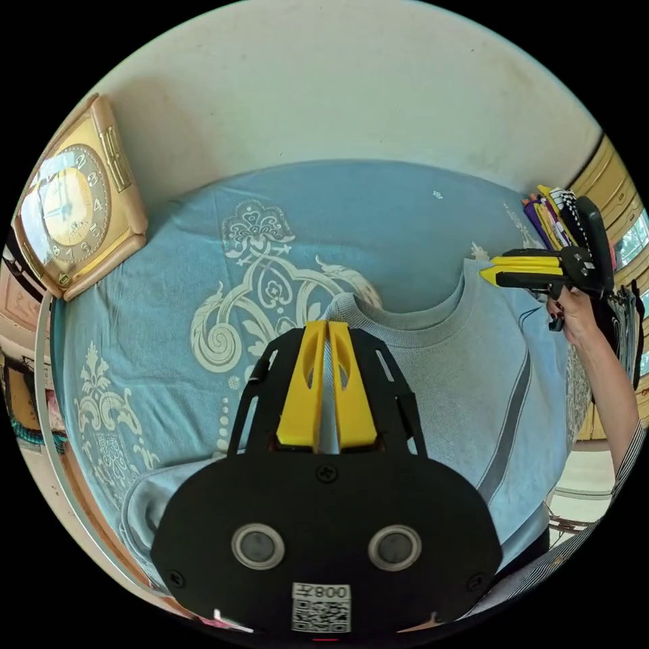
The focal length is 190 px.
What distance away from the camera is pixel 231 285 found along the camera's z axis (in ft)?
0.741

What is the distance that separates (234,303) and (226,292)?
21 millimetres

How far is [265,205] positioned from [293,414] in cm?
31.9

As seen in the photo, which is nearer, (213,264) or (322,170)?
(213,264)

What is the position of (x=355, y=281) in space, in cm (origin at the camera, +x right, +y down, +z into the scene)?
(3.7, -6.2, 23.8)

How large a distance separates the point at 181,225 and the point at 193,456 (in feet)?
1.180

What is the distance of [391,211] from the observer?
0.276m

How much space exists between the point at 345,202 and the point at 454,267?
209 millimetres

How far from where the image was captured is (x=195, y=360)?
0.199m

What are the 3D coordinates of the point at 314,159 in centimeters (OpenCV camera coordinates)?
(-2.7, -36.1, 30.5)

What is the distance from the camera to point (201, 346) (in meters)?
0.204

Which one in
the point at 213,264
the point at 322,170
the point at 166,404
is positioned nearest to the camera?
the point at 166,404

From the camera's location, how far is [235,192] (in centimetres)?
26.8

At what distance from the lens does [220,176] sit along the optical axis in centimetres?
27.1

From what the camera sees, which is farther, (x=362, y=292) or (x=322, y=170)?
(x=322, y=170)

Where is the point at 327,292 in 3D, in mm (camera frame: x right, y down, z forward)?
(1, -46, 232)

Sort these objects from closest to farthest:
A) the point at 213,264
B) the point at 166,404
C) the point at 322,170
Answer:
the point at 166,404
the point at 213,264
the point at 322,170

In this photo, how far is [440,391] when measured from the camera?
206mm

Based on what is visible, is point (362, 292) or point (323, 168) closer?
point (362, 292)

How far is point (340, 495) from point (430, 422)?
8.18 inches

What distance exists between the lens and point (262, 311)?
22.1cm

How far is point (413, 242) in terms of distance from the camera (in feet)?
0.858

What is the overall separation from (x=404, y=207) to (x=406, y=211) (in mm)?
11
